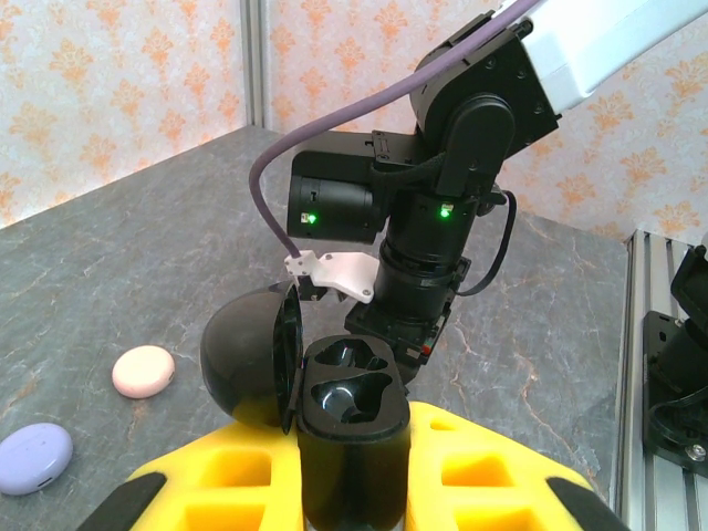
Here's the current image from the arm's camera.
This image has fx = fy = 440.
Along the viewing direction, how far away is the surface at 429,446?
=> Around 7.0 cm
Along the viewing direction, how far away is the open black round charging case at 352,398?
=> Around 8.4 cm
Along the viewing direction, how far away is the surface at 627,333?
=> Around 48.8 cm
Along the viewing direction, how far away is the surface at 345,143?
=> Around 26.8 cm
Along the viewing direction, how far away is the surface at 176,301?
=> Around 46.1 cm
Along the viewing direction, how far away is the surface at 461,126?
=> Around 22.0 cm
